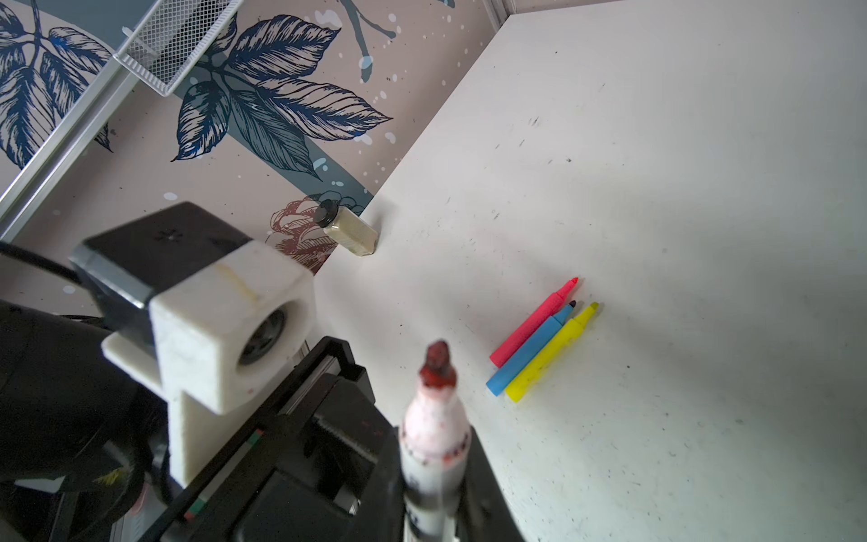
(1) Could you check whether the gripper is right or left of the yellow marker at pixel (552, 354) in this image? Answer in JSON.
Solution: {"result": "left"}
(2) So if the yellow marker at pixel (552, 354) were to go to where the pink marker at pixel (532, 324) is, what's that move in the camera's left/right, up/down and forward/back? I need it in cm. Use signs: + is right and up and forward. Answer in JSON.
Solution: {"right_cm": -1.2, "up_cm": 2.3, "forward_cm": 2.2}
